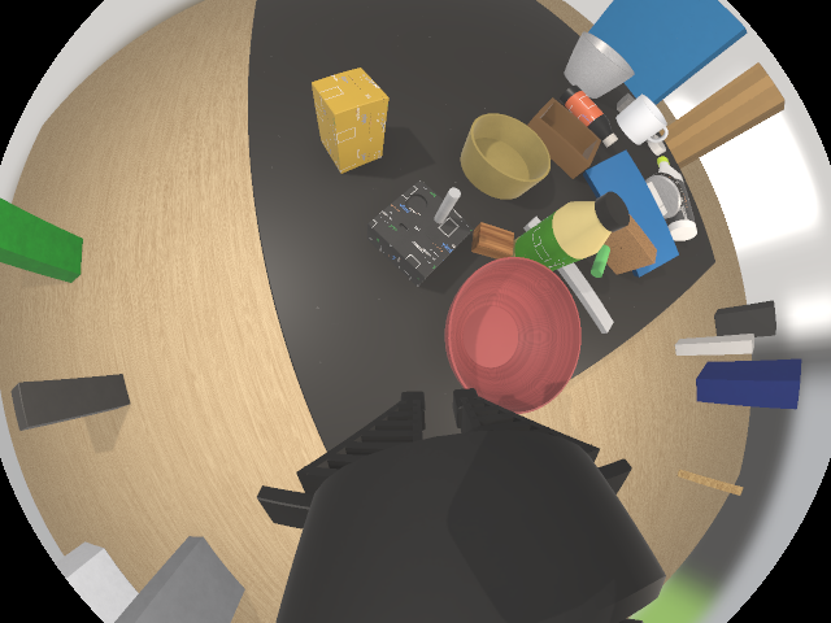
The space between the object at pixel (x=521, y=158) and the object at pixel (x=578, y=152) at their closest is 4.5cm.
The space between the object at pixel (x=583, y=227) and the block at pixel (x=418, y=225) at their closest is 5.8cm.
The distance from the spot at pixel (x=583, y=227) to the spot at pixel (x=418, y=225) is 14.4cm.
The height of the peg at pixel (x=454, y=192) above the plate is 4.9cm.
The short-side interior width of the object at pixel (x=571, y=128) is 7.8cm.
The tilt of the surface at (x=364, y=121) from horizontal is 90°.
